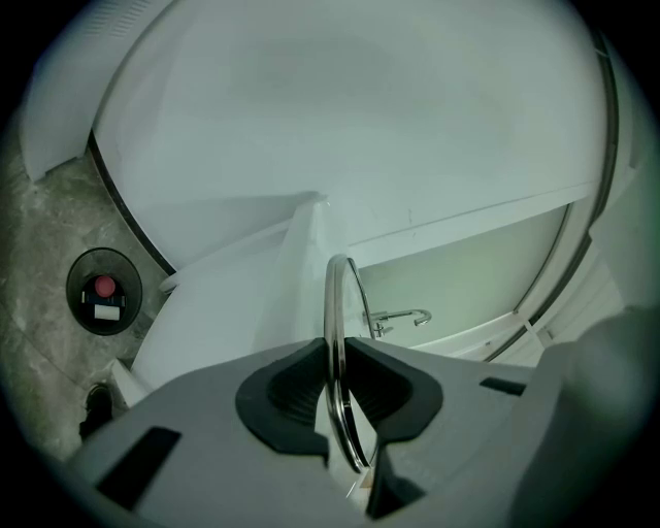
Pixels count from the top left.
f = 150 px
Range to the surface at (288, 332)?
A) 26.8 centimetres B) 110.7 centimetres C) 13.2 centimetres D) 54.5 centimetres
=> C
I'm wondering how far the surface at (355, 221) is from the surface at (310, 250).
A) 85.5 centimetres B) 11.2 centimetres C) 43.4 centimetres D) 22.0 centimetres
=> D
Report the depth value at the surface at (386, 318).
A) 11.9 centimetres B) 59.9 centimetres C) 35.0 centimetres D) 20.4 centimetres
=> B
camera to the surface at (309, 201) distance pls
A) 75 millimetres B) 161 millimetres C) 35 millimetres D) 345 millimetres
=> D
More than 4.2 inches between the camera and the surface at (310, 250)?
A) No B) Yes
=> B
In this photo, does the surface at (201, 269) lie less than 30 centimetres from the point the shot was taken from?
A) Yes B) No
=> B
